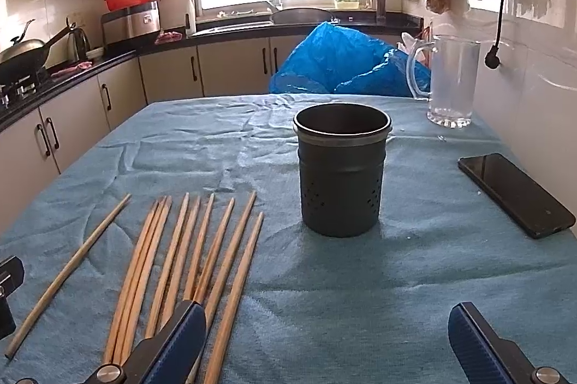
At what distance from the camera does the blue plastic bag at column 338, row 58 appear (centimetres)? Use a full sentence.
The blue plastic bag at column 338, row 58 sits 85.1 cm from the camera.
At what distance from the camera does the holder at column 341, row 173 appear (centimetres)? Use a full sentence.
The holder at column 341, row 173 sits 26.2 cm from the camera.
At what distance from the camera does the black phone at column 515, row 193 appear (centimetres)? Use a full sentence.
The black phone at column 515, row 193 sits 34.4 cm from the camera.
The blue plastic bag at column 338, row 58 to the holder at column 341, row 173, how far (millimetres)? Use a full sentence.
The straight-line distance between the blue plastic bag at column 338, row 58 and the holder at column 341, row 173 is 708 mm.
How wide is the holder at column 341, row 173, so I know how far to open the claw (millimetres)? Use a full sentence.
Measured across, the holder at column 341, row 173 comes to 71 mm.
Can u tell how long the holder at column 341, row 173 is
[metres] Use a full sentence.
Judging from the image, the holder at column 341, row 173 is about 0.125 m long.
